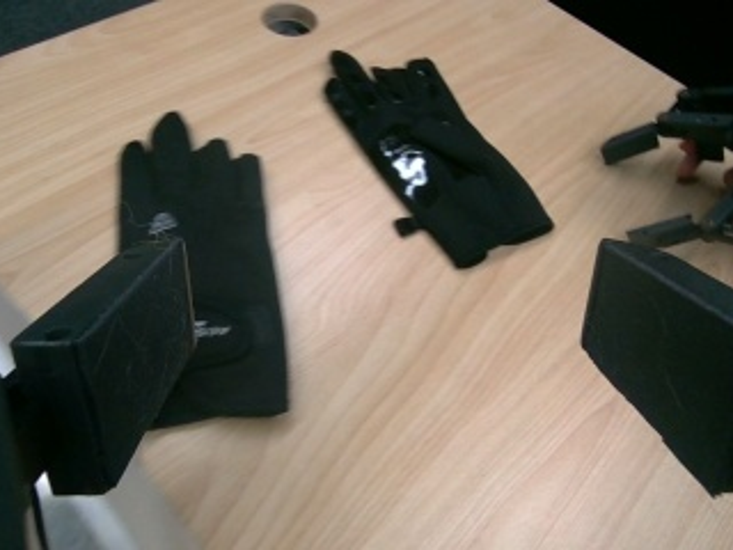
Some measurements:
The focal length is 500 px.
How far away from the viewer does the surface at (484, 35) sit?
482 millimeters
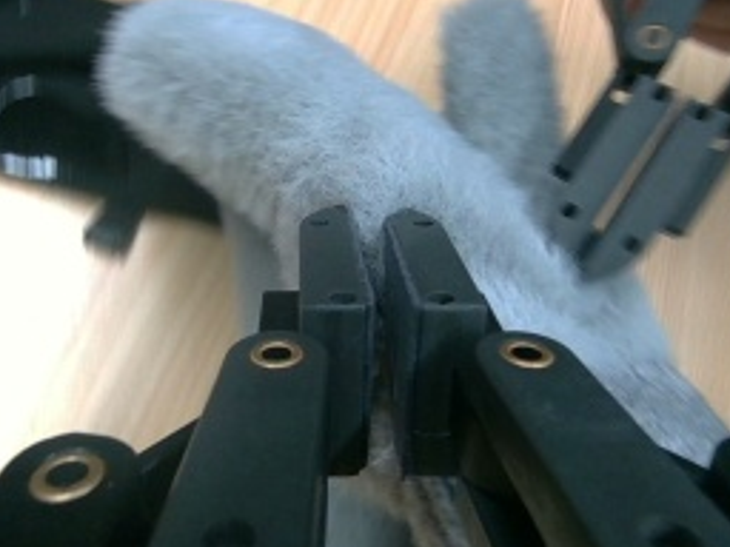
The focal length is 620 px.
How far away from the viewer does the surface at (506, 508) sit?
73 millimeters
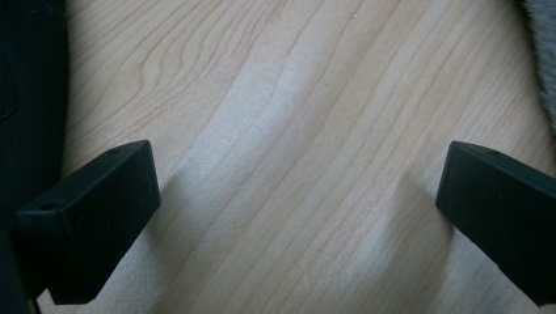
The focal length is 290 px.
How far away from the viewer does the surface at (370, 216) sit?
94 millimeters
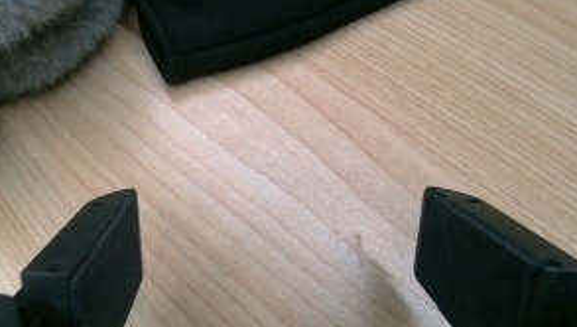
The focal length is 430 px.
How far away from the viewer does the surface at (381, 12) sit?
171 millimeters
